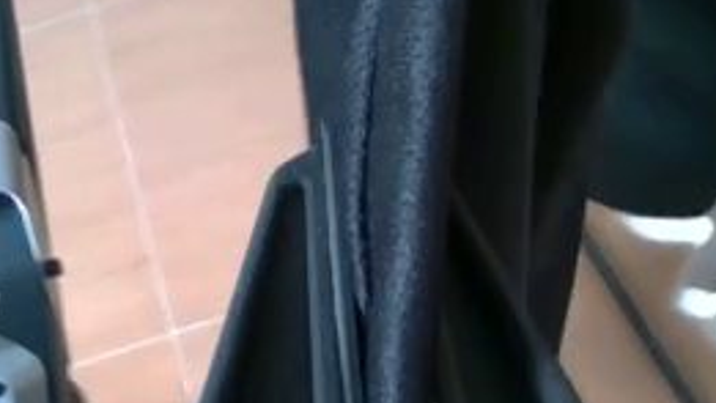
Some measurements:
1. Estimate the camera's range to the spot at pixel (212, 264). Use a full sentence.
The camera sees the spot at pixel (212, 264) at a depth of 4.6 feet.
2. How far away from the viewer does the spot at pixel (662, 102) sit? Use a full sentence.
The camera's distance to the spot at pixel (662, 102) comes out to 2.1 feet.
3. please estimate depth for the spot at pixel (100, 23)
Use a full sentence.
The depth at the spot at pixel (100, 23) is 5.8 feet.
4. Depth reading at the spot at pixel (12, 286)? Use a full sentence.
Looking through the camera, the spot at pixel (12, 286) is about 1.4 feet away.
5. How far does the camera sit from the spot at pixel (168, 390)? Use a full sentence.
Relative to the camera, the spot at pixel (168, 390) sits at a depth of 4.3 feet.
